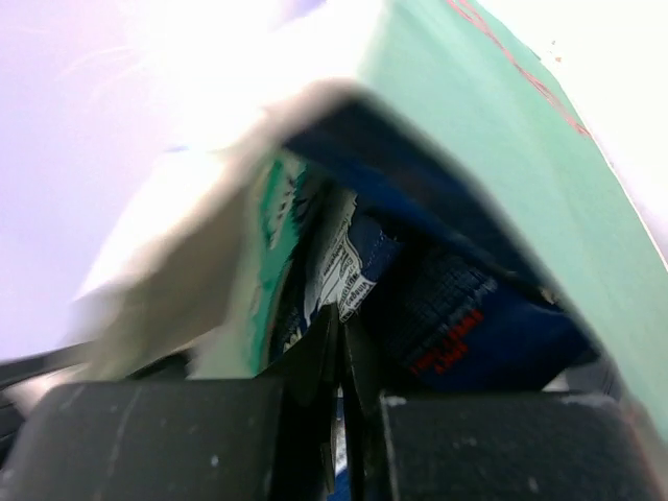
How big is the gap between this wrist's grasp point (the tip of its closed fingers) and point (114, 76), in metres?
0.417

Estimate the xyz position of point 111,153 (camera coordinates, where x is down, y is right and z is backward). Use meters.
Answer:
(-0.115, -0.258, -0.455)

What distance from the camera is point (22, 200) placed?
1.412 ft

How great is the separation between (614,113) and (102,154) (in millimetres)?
475

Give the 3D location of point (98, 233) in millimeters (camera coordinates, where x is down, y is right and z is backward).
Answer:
(-28, -288, -481)

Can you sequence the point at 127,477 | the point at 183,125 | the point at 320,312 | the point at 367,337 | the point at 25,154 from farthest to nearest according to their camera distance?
the point at 183,125, the point at 25,154, the point at 320,312, the point at 367,337, the point at 127,477

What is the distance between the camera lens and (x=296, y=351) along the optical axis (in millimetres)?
98

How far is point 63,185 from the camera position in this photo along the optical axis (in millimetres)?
443

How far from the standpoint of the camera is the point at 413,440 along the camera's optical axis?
0.102 feet

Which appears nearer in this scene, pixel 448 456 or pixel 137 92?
pixel 448 456

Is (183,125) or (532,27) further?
(183,125)

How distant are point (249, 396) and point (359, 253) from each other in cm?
9.2

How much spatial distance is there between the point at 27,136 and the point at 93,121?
0.061 metres

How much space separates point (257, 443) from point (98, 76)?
19.54 inches

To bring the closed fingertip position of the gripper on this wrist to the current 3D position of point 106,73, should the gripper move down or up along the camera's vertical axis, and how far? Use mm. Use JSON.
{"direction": "up", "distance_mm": 207}

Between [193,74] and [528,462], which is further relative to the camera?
[193,74]

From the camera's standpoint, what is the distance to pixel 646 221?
20.9cm

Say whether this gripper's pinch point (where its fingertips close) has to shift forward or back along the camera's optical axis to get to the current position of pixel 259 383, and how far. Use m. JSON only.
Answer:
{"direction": "back", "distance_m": 0.115}

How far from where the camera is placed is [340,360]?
0.093 metres

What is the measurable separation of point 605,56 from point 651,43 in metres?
0.021

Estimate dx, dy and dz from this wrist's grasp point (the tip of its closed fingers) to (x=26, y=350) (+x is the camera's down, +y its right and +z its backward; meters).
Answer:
(0.094, -0.378, -0.338)

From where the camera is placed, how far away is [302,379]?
0.082 meters

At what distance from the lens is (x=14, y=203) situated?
0.427 meters

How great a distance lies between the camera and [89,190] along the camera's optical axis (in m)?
0.460

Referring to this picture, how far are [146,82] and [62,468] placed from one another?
19.64 inches

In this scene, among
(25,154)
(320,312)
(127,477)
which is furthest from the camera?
(25,154)

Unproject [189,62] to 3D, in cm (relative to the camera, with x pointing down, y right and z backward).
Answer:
(-21.8, -17.1, -45.5)
